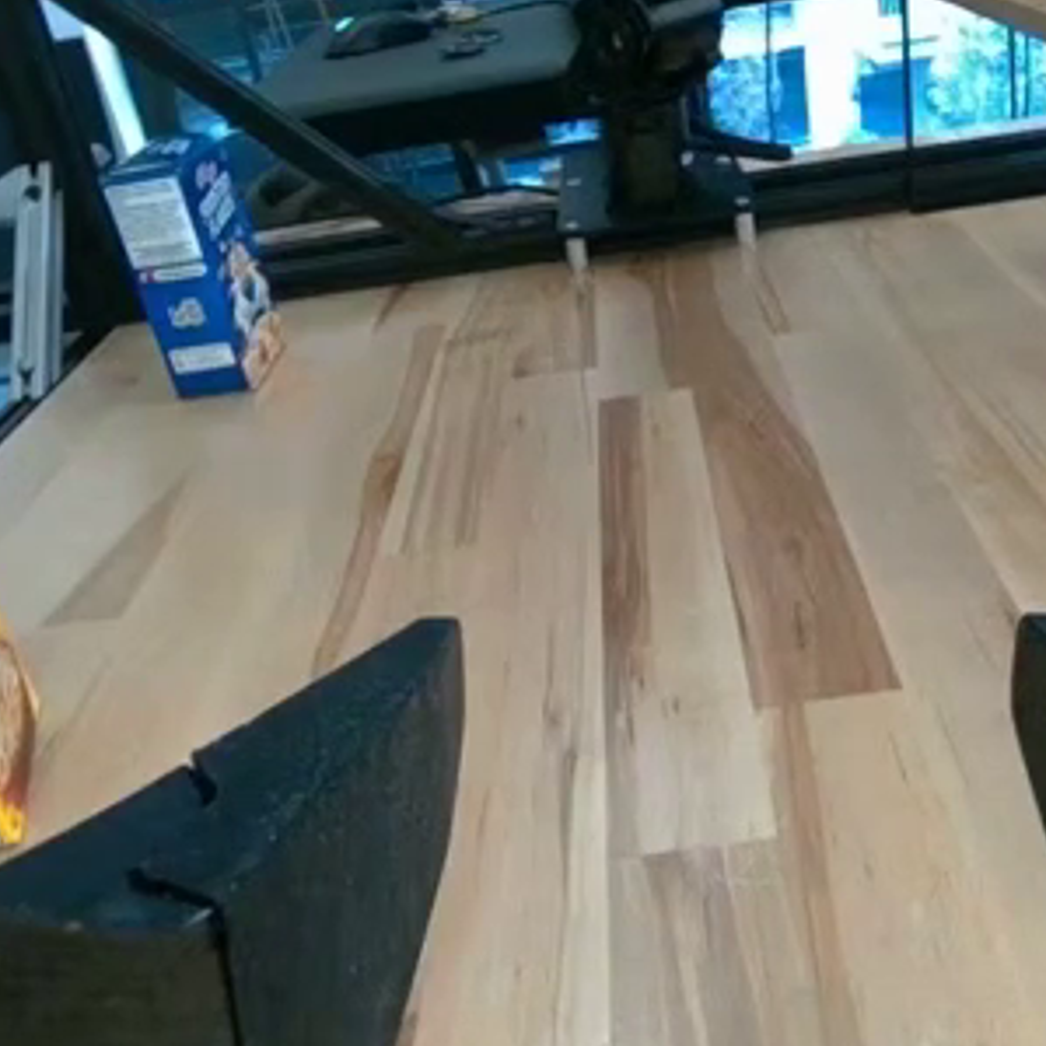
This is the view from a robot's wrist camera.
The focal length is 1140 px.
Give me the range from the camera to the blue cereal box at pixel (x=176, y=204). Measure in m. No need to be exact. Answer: 0.55 metres
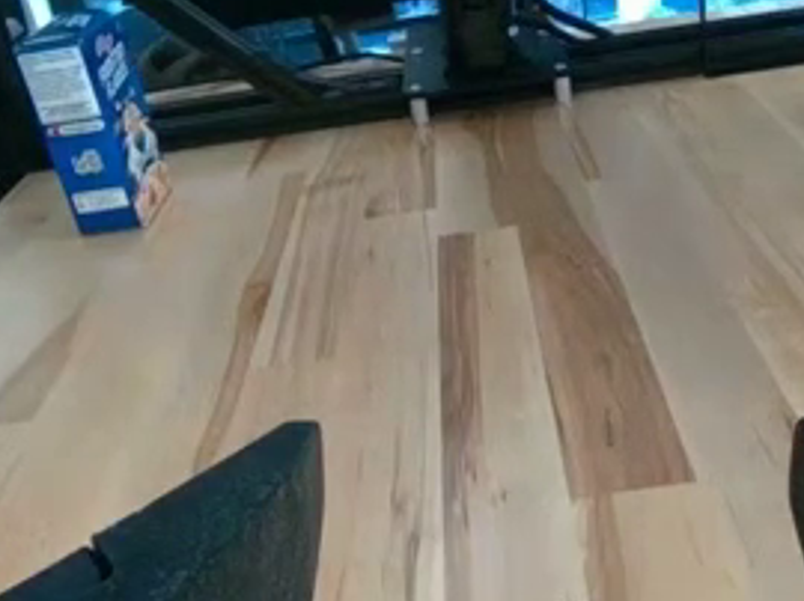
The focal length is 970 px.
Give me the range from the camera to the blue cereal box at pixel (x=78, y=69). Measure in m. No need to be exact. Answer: 0.55 metres
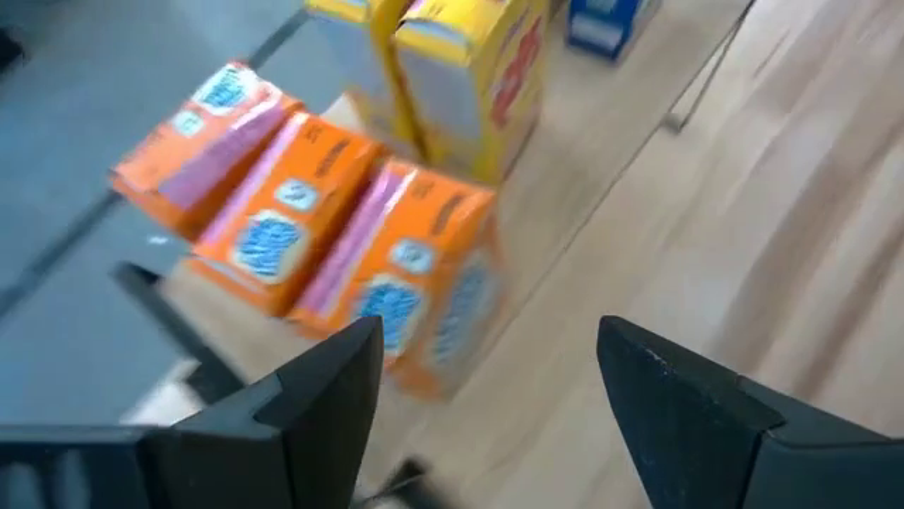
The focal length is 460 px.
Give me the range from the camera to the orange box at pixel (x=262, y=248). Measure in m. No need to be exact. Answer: 0.15 metres
